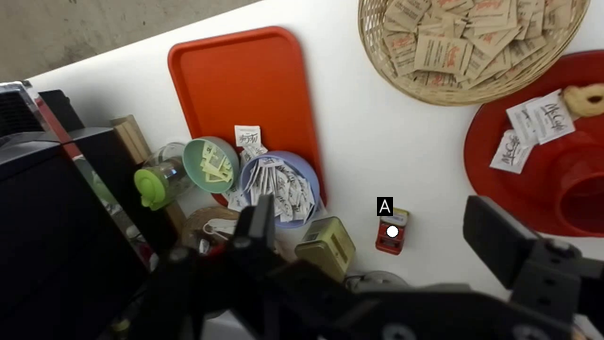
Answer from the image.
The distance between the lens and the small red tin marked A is 58.1 centimeters.
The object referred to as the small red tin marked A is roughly 8.1 centimeters long.
